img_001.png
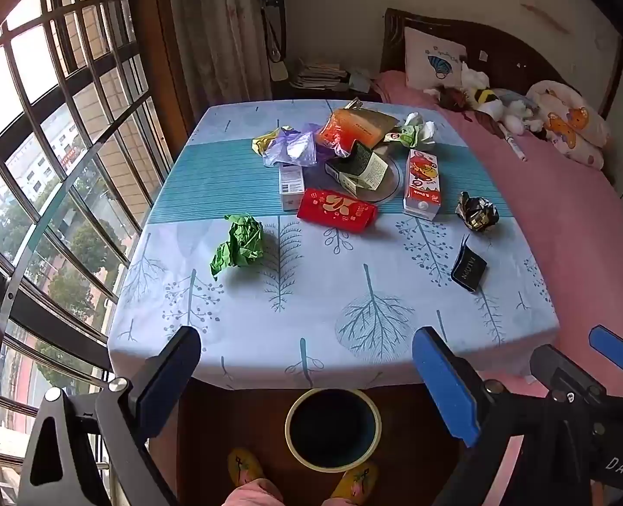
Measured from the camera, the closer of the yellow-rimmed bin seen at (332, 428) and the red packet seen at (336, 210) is the red packet.
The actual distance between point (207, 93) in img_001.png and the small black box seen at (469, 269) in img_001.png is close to 100.8 centimeters.
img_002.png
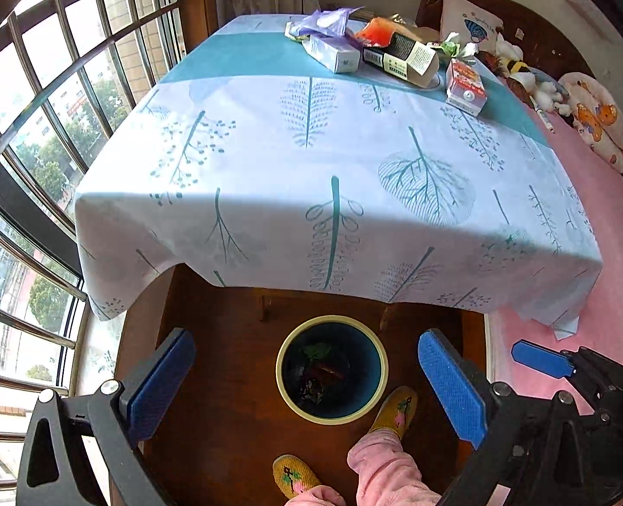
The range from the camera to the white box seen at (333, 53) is 27.6 centimeters.
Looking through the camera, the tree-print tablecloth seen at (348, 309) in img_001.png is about 30.3 centimeters away.
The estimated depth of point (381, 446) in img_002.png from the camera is 51.6 centimeters.
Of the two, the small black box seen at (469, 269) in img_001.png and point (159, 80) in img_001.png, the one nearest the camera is the small black box seen at (469, 269) in img_001.png.
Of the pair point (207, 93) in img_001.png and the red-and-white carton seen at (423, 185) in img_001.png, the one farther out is point (207, 93) in img_001.png.
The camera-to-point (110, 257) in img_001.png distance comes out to 57.0 centimeters.
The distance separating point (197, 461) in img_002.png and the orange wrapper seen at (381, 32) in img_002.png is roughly 115.6 centimeters.
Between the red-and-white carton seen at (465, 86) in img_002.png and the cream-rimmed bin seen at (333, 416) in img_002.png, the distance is 63.7 centimeters.
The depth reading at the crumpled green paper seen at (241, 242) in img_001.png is 31.5 centimeters.
